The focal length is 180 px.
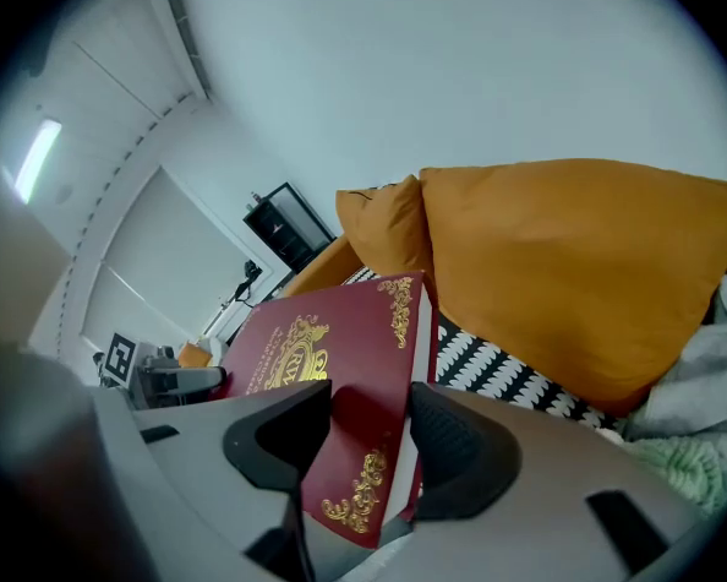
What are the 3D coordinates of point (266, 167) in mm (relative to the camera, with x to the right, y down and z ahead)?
(-1231, -1536, 1929)

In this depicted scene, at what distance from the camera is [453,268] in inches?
13.49

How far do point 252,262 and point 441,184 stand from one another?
2.73m

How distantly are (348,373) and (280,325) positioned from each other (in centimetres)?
7.9

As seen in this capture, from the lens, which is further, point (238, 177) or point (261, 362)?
point (238, 177)

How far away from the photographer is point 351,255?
0.91m

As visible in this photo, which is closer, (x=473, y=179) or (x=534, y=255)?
(x=534, y=255)

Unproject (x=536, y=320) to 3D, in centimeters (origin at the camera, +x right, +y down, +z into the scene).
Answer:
(26.6, 4.5, 21.6)

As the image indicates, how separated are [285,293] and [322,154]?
787 millimetres

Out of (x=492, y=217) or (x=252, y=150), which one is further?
(x=252, y=150)

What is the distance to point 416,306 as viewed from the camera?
0.11 meters

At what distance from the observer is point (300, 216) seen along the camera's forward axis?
7.003 feet

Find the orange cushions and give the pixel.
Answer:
[570, 264]

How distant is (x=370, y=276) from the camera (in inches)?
32.68

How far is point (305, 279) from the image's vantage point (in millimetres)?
882

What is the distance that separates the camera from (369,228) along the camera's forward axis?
1.630 feet

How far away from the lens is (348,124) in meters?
0.55

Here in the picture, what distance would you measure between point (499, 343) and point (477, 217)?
27.0 cm
